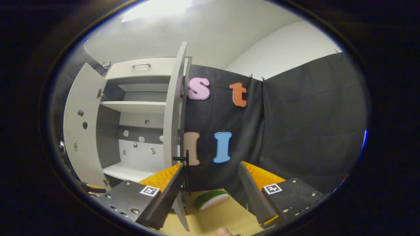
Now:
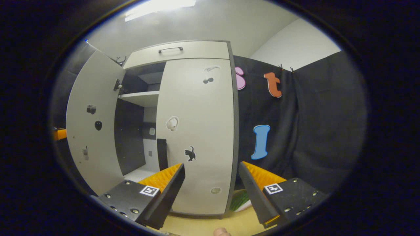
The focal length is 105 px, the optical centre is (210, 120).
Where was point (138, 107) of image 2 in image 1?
[116, 111]
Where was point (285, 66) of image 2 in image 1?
[256, 75]
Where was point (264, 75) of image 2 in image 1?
[230, 85]
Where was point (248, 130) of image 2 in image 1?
[209, 136]
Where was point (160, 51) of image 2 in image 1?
[133, 66]
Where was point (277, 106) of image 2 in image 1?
[240, 114]
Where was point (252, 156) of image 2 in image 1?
[215, 160]
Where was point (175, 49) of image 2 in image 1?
[145, 65]
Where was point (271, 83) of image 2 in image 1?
[236, 93]
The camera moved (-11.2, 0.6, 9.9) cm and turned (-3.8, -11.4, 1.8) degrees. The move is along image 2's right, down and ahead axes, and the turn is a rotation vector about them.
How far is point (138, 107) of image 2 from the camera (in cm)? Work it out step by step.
Match in image 1: (116, 111)
Lens distortion: too large to triangulate
Depth ≈ 52.5 cm
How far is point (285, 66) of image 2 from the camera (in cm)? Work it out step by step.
Match in image 1: (256, 75)
Lens distortion: too large to triangulate
Depth ≈ 97.0 cm
